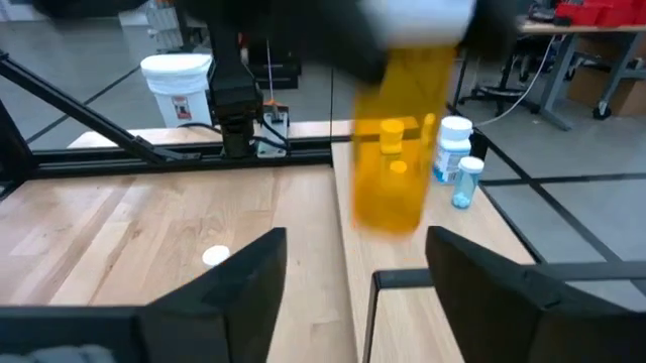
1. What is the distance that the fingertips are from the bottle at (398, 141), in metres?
The straight-line distance between the gripper tips and the bottle at (398, 141) is 0.040 metres.
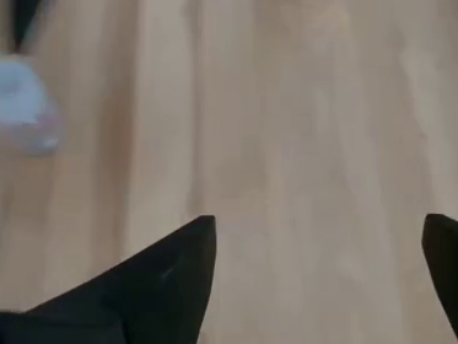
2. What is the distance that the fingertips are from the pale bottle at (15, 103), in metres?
The straight-line distance between the gripper tips and the pale bottle at (15, 103) is 0.193 metres.
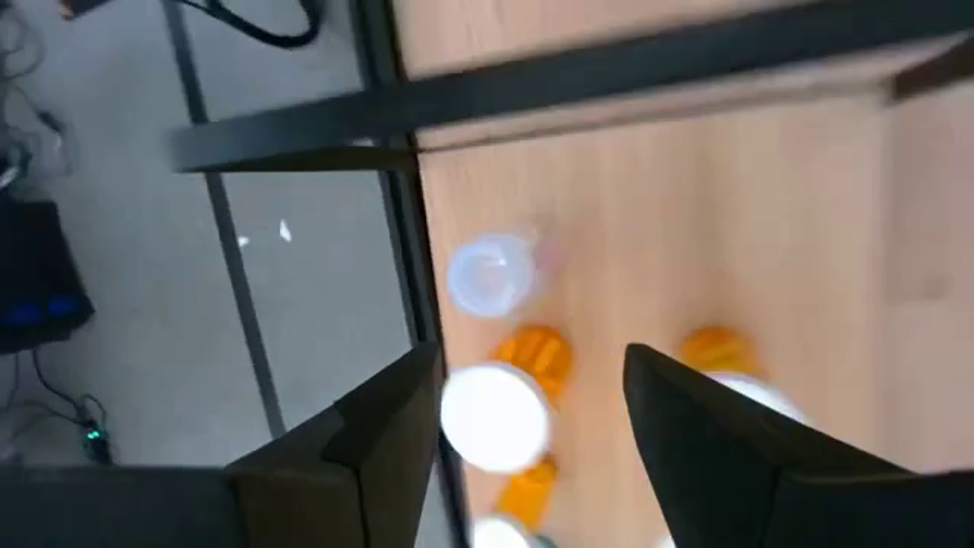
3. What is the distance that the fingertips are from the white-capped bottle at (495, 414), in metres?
The straight-line distance between the gripper tips and the white-capped bottle at (495, 414) is 0.083 metres.
